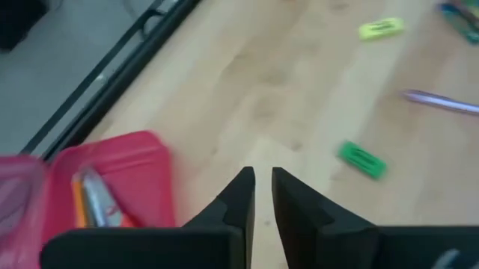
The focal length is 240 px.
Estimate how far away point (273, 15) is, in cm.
35.3
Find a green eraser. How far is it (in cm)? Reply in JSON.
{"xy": [353, 154], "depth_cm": 25.8}
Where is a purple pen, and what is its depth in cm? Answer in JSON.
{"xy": [415, 96], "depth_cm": 27.1}
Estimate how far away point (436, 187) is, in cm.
23.8
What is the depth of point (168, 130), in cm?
31.3
